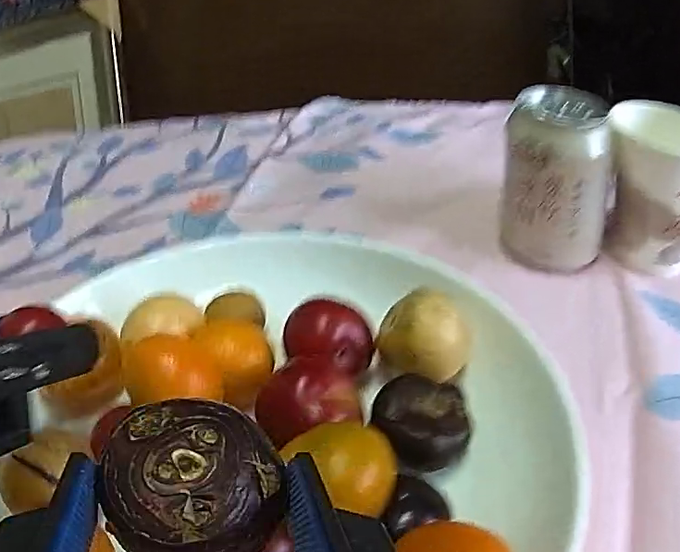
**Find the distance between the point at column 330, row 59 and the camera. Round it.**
103 centimetres

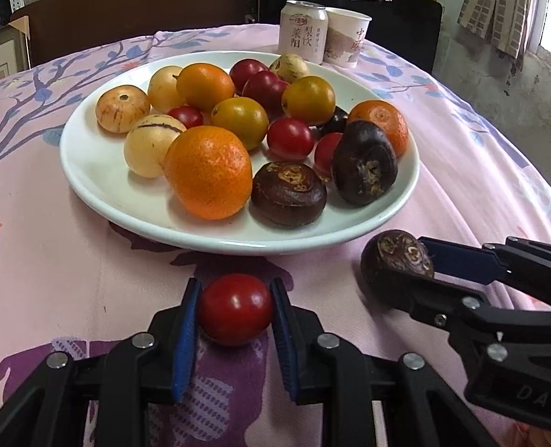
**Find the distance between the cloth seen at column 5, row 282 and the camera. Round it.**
11 centimetres

